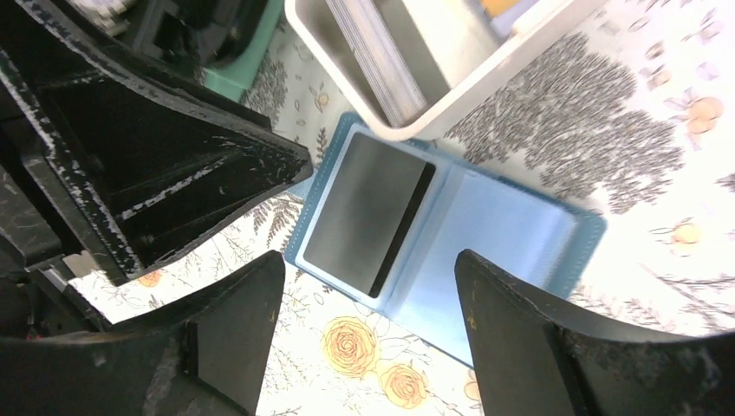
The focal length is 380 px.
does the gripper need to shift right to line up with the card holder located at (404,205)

yes

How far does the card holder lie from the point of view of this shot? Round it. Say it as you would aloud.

twenty-one centimetres

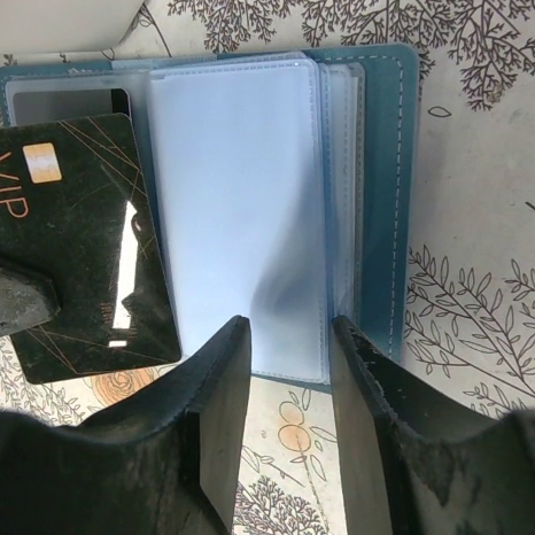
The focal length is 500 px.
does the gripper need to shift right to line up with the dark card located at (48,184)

no

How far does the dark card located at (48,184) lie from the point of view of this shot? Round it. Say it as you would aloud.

fifteen centimetres

